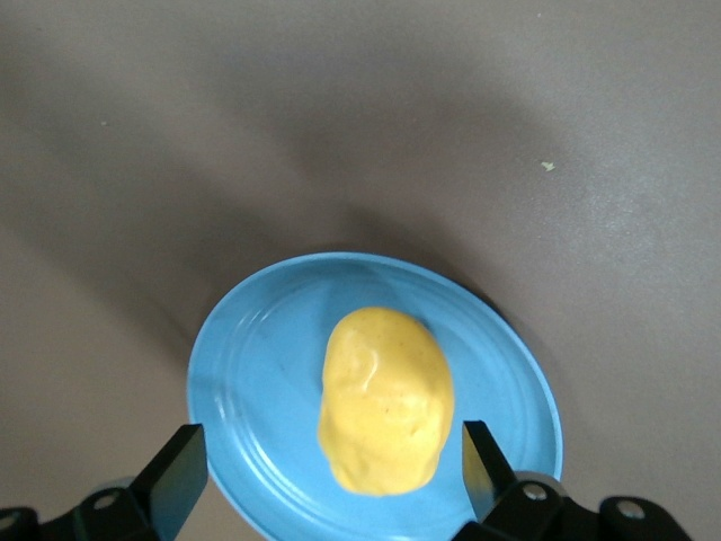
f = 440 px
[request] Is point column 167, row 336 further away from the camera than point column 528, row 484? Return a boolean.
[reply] true
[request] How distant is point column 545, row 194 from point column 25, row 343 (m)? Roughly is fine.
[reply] 0.35 metres
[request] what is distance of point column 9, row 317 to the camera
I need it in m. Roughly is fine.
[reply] 0.30 metres
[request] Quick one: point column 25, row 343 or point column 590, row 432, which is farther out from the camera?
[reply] point column 25, row 343
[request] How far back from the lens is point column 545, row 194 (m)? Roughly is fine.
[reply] 0.19 metres
